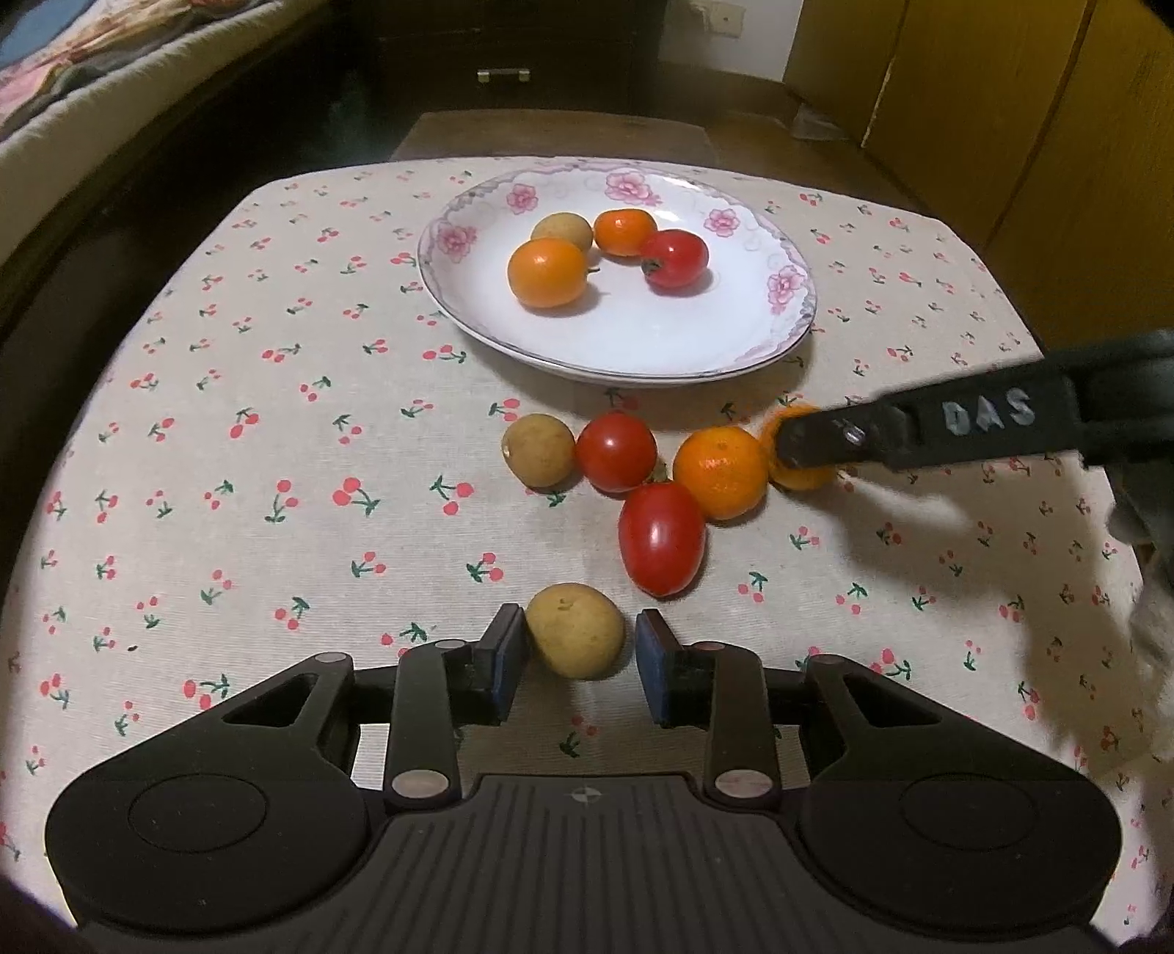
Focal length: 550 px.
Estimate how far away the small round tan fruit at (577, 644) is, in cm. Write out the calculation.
True size ≈ 2.8 cm
Endpoints: (577, 583), (577, 680)
Size in the image = 680 - 583 = 97 px
Depth = focal length * true size / size in the image = 550 * 2.8 / 97 = 15.9 cm
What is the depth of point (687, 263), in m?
0.249
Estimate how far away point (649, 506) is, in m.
0.176
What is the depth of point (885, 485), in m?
0.220
